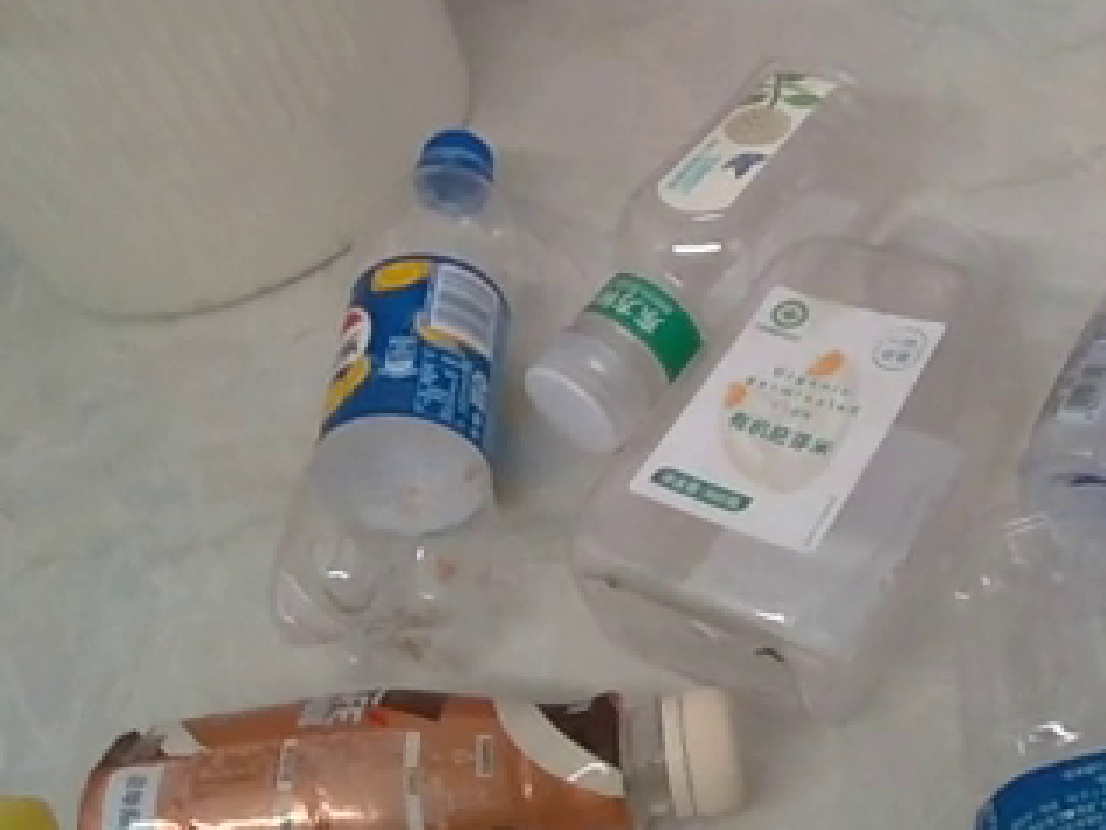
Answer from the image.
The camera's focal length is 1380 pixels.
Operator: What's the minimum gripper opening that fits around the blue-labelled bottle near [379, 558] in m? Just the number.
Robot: 0.056
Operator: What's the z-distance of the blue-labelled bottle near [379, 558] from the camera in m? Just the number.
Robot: 0.390
